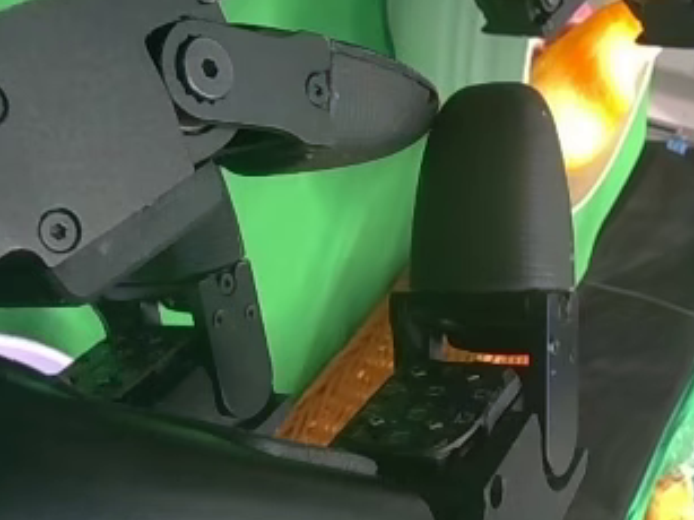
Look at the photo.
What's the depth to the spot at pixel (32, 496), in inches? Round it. It's roughly 3 in from the lens.
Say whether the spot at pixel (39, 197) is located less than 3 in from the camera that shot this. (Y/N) N
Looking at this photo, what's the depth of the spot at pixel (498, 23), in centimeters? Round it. Somewhere near 29 cm.
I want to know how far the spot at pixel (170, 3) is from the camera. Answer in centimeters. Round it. It's roughly 11 cm from the lens.
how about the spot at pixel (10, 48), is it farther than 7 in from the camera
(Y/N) N
